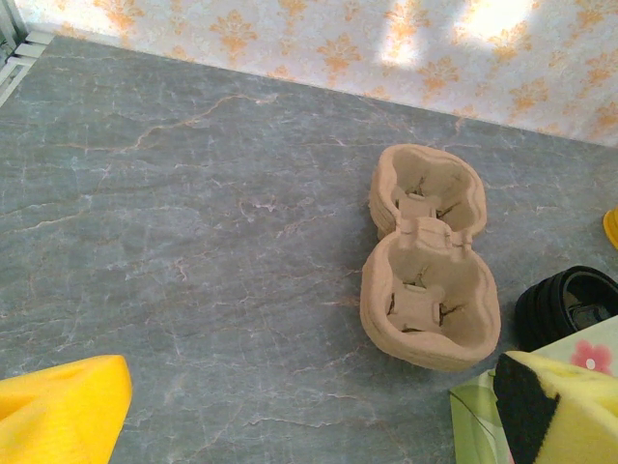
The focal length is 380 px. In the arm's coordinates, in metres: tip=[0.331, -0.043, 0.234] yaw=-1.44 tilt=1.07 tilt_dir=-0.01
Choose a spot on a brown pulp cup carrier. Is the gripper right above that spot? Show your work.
Brown pulp cup carrier: pixel (430, 309)
Going straight down, the gripper lands at: (241, 451)
Error right in the picture ≈ 0.152 m
Error up in the picture ≈ 0.108 m
Picture right, in the arm's axes = (cos(yaw), sin(yaw)) = (cos(-1.44), sin(-1.44)) = (0.130, -0.991)
Picture up, in the arm's axes = (-sin(yaw), cos(yaw)) = (0.991, 0.130)
Move = error right * picture right + error up * picture up = 0.152 * (0.130, -0.991) + 0.108 * (0.991, 0.130) = (0.127, -0.137) m
Goal = tip + move = (0.331, -0.043) + (0.127, -0.137) = (0.458, -0.180) m
Distance to move = sqrt(0.127^2 + (-0.137)^2) = 0.187 m
Lined up (within 0.02 m)? 0.187 >= 0.02, so no
